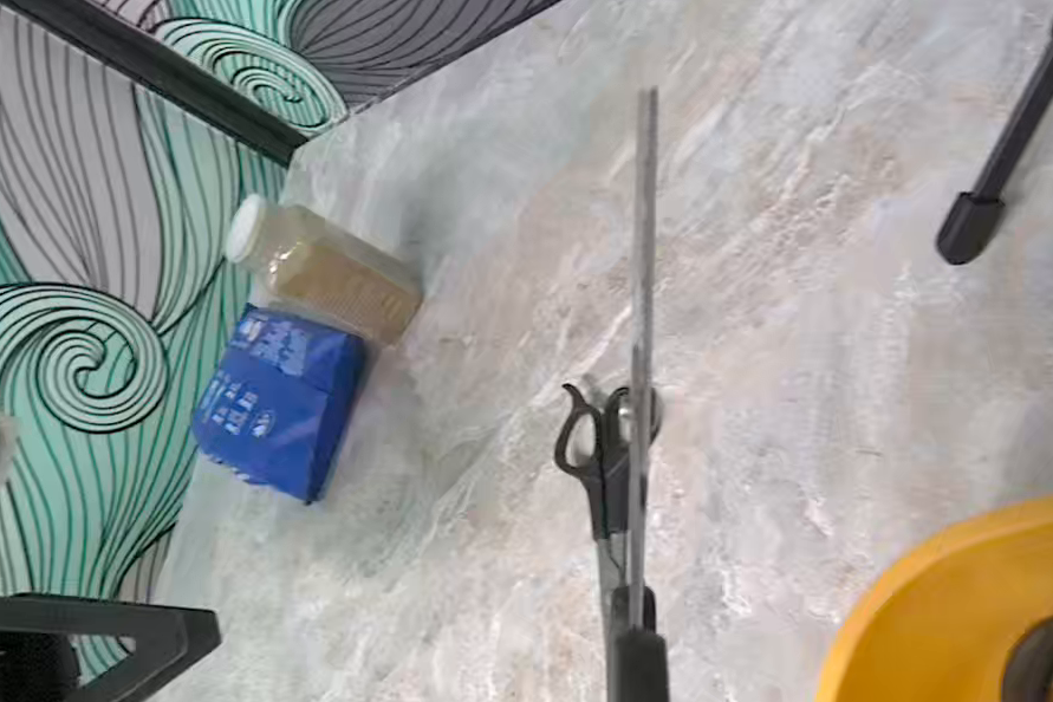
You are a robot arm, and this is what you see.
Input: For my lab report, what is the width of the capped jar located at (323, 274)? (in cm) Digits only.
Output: 5.4
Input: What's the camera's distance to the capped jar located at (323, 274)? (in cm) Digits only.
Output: 46.1
